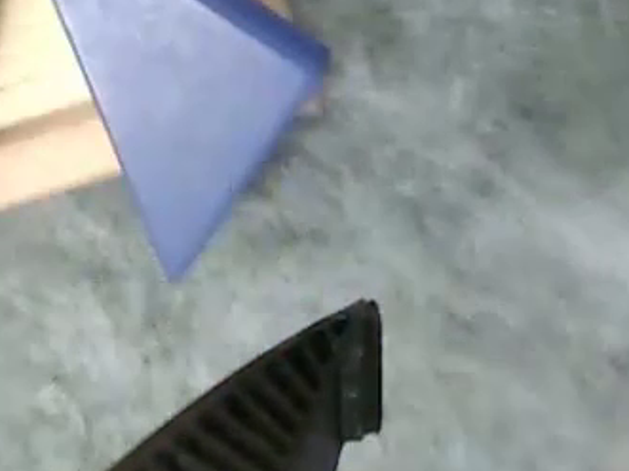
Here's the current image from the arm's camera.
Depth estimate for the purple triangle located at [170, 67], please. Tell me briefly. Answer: The range from the camera to the purple triangle located at [170, 67] is 11.9 cm.
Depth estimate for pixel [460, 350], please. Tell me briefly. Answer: The range from the camera to pixel [460, 350] is 16.4 cm.
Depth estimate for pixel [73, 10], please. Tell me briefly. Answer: The range from the camera to pixel [73, 10] is 11.9 cm.
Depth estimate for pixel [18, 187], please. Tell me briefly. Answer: The range from the camera to pixel [18, 187] is 14.9 cm.
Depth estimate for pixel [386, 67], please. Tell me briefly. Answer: The range from the camera to pixel [386, 67] is 13.4 cm.
